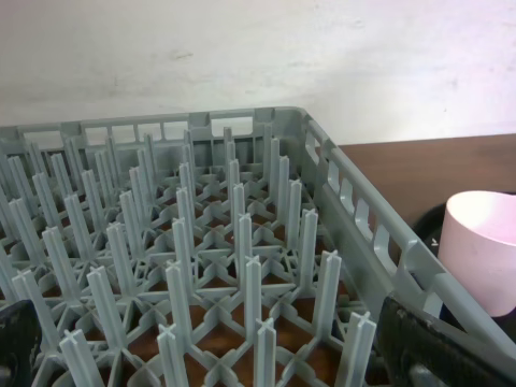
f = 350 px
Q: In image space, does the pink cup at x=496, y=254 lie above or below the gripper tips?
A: Above.
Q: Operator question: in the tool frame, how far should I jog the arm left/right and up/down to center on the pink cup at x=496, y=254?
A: Right 20.3 centimetres / down 7.4 centimetres.
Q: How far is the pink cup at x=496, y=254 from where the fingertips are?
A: Around 25.3 centimetres.
